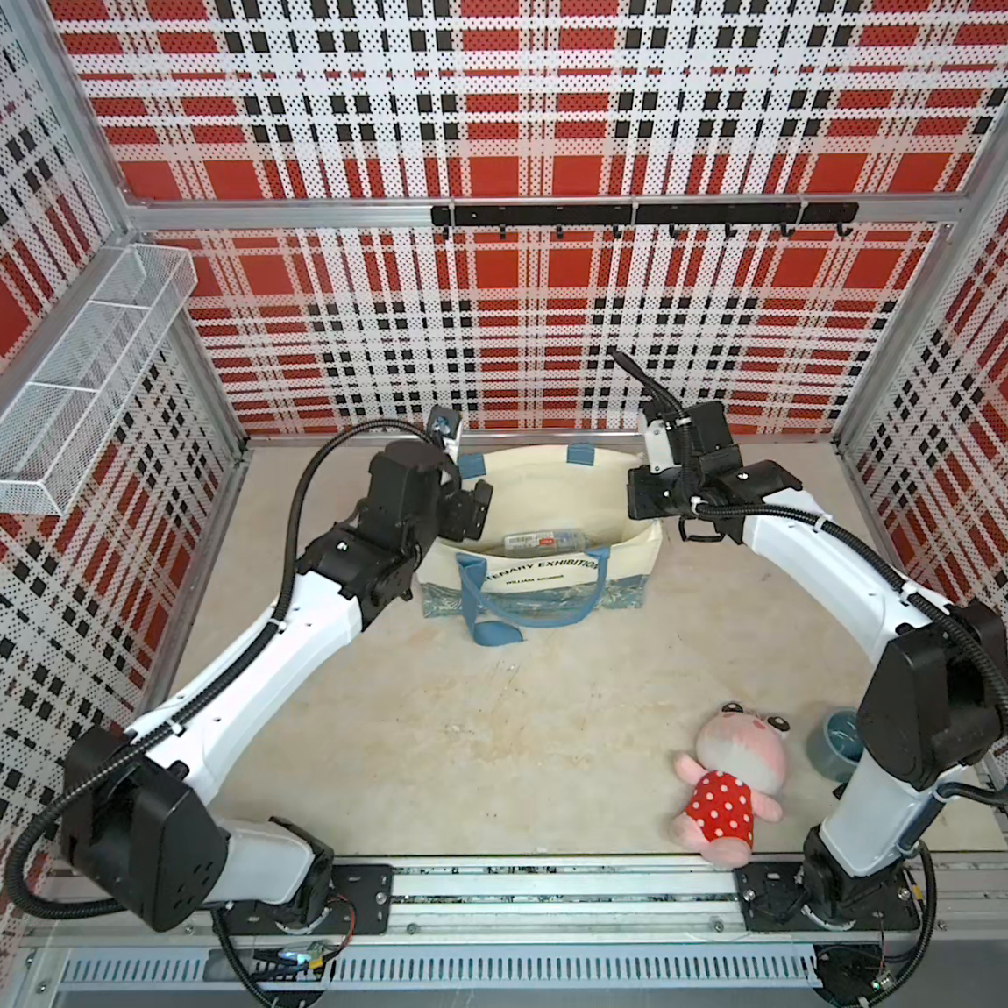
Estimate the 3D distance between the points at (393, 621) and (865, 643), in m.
0.67
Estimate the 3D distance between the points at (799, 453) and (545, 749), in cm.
74.8
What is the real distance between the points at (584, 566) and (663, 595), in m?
0.21
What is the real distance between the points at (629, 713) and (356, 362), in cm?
74.9
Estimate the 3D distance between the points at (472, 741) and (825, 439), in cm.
89.0
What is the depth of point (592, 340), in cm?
113.4
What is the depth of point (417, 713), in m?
0.91
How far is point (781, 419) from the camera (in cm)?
124.5
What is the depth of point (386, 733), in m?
0.89
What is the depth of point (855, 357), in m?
1.14
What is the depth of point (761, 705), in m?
0.90
